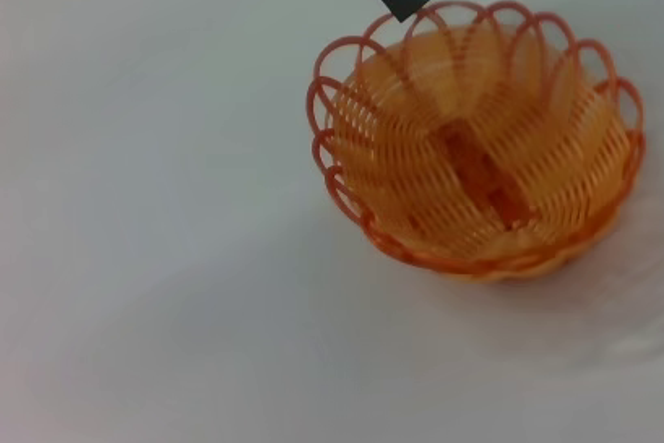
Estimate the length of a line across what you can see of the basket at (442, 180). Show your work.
Real size ≈ 16.6 cm
Edges: (313, 150), (643, 132)
Size in the image = sqrt((643 - 313)^2 + (150 - 132)^2) = 330 px
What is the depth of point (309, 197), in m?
0.490
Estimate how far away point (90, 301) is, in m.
0.481
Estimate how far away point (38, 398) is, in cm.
44.3
